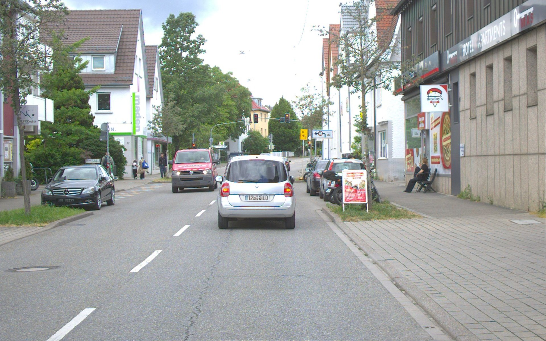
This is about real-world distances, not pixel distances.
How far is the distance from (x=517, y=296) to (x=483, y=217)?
41.0ft

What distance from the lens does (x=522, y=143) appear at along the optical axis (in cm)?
2414

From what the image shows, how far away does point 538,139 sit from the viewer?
22640mm

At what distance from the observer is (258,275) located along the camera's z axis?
13.0 metres

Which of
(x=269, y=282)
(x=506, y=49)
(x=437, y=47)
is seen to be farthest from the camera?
(x=437, y=47)

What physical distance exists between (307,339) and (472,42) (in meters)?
22.9

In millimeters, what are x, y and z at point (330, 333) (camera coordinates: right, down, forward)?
(531, 1471, 8678)

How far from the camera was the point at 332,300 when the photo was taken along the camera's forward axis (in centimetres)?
1075

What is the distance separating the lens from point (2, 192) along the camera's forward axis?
34971mm

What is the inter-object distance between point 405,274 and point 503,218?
1003cm

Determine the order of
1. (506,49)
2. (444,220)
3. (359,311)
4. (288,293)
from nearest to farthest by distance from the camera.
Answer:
1. (359,311)
2. (288,293)
3. (444,220)
4. (506,49)

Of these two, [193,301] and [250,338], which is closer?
[250,338]

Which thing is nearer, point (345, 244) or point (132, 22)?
point (345, 244)

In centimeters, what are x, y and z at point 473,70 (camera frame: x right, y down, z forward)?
(619, -293, 2988)

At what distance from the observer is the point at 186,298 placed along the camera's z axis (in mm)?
10747

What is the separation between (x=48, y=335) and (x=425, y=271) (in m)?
6.07

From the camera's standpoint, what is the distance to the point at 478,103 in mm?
29161

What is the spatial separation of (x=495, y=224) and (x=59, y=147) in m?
41.2

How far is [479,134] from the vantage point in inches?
1149

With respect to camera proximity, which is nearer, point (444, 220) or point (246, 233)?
point (246, 233)

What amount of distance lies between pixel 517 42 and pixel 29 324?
57.0 feet

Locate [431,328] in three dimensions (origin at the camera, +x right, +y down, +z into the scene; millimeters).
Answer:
(1489, 1494, 9059)

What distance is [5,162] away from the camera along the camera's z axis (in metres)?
35.8
